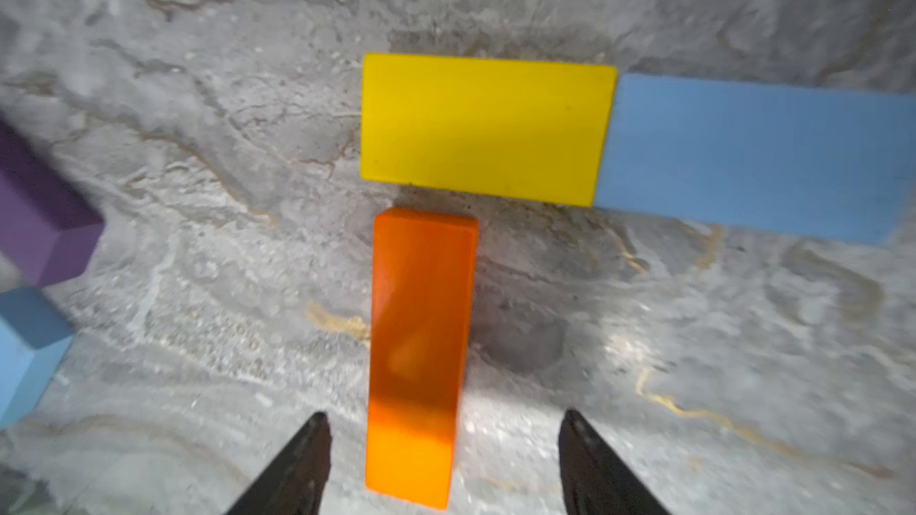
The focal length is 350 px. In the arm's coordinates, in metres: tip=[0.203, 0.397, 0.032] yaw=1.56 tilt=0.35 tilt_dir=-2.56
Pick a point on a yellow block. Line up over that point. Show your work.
Yellow block: pixel (486, 127)
Where the gripper would land: (457, 406)
Error right in the image: about 0.007 m
Error up in the image: about 0.076 m
Image right, in the arm's axes = (cos(yaw), sin(yaw)) = (cos(1.56), sin(1.56)) = (0.011, 1.000)
Image up, in the arm's axes = (-sin(yaw), cos(yaw)) = (-1.000, 0.011)
Move = error right * image right + error up * image up = 0.007 * (0.011, 1.000) + 0.076 * (-1.000, 0.011) = (-0.076, 0.008) m
New position = tip + move = (0.203, 0.397) + (-0.076, 0.008) = (0.127, 0.405) m
Length of the move = sqrt((-0.076)^2 + 0.008^2) = 0.076 m
Lined up before moving (within 0.02 m)? 0.076 >= 0.02, so no
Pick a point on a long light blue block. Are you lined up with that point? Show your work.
Long light blue block: pixel (767, 157)
Where the gripper would land: (457, 406)
Error right in the image: about 0.069 m
Error up in the image: about 0.070 m
Image right, in the arm's axes = (cos(yaw), sin(yaw)) = (cos(1.56), sin(1.56)) = (0.011, 1.000)
Image up, in the arm's axes = (-sin(yaw), cos(yaw)) = (-1.000, 0.011)
Move = error right * image right + error up * image up = 0.069 * (0.011, 1.000) + 0.070 * (-1.000, 0.011) = (-0.069, 0.070) m
New position = tip + move = (0.203, 0.397) + (-0.069, 0.070) = (0.134, 0.467) m
Length of the move = sqrt((-0.069)^2 + 0.070^2) = 0.098 m
Lined up (within 0.02 m)? 0.098 >= 0.02, so no
